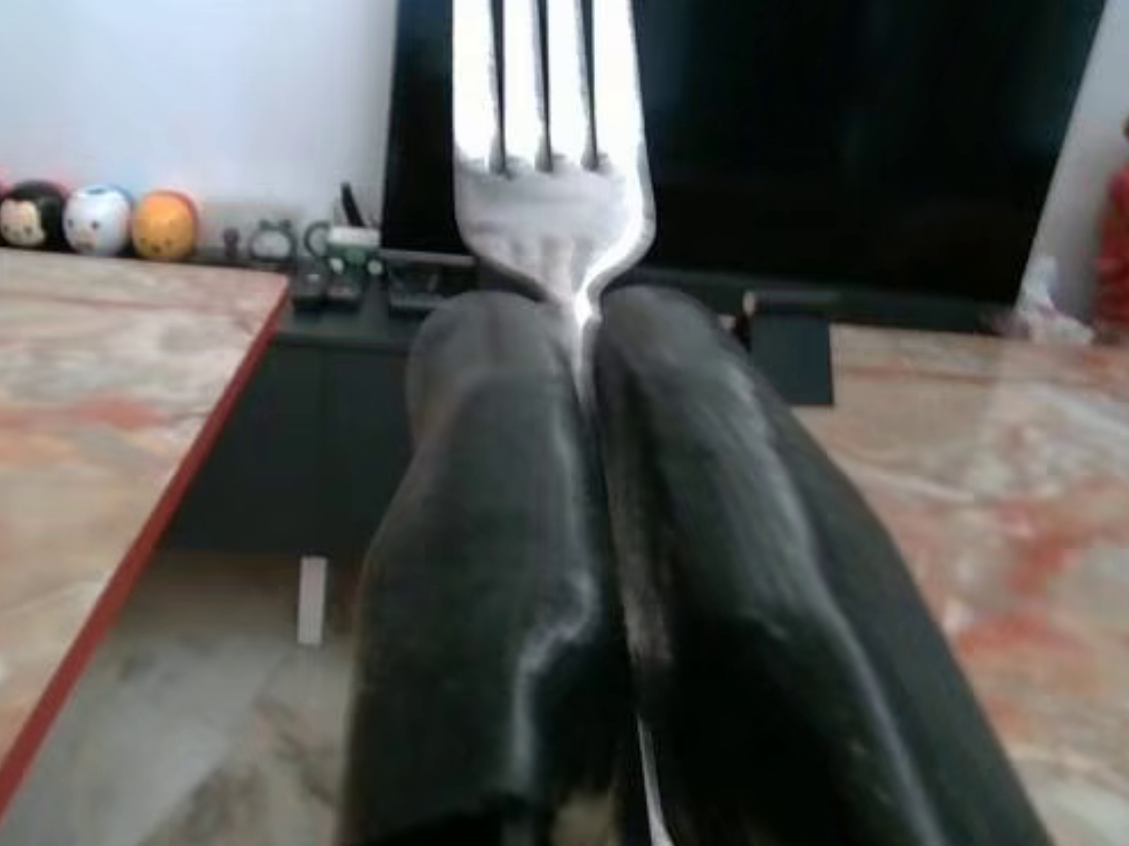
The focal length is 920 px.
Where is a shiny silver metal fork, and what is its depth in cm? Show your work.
Position in the image: (556, 204)
Edges: (456, 155), (646, 150)
Apparent size = sqrt((646 - 456)^2 + (155 - 150)^2) = 190 px
Real size: about 2.4 cm
Depth = focal length * real size / apparent size = 920 * 2.4 / 190 = 11.6 cm
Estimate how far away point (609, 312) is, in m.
0.092
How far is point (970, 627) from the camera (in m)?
0.401
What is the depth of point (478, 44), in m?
0.130
